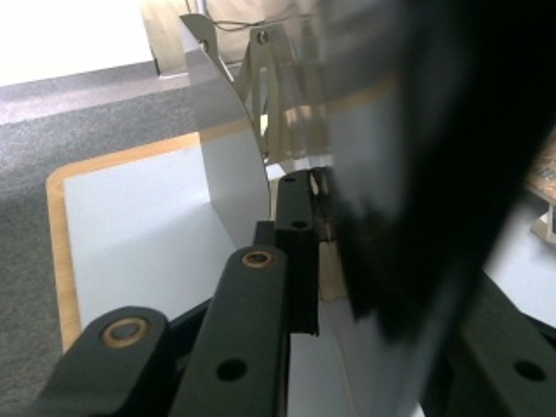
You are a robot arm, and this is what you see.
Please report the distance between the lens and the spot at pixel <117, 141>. 1.423 m
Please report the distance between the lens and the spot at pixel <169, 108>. 1.561 m
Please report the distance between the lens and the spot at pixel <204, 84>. 0.235 m
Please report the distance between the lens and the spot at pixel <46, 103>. 1.580 m
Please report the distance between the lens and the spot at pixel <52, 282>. 1.043 m
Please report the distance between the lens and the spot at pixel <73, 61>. 1.544 m
